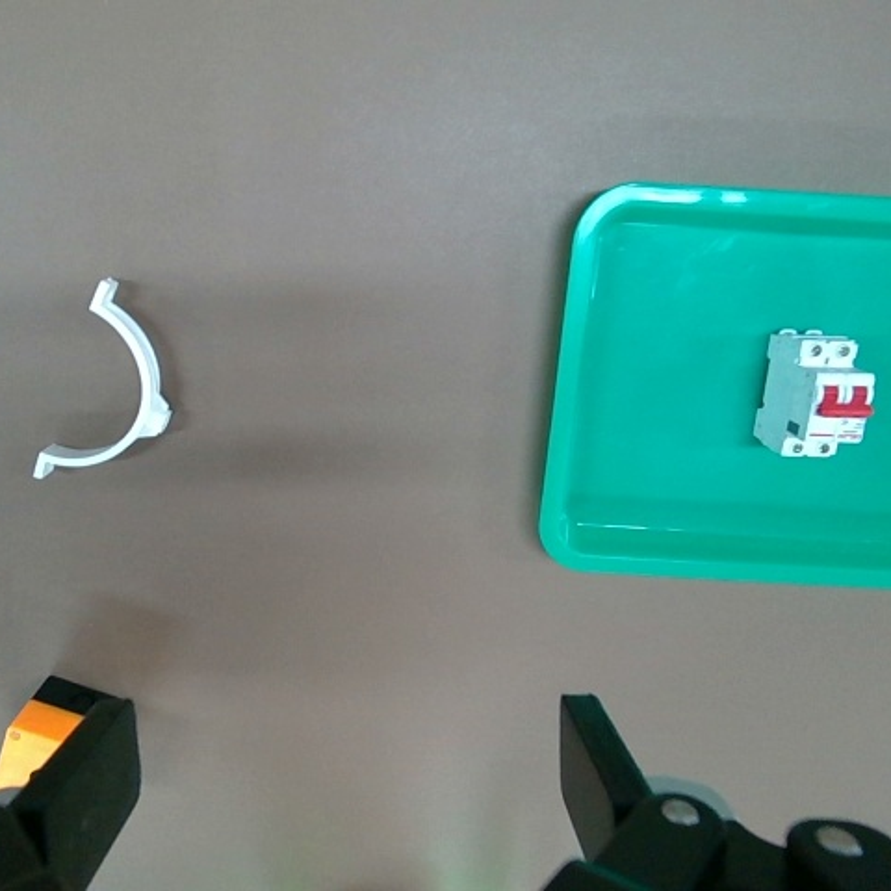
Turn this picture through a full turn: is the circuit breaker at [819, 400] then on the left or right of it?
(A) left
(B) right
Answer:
B
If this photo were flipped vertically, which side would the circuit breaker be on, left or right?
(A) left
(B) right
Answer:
B
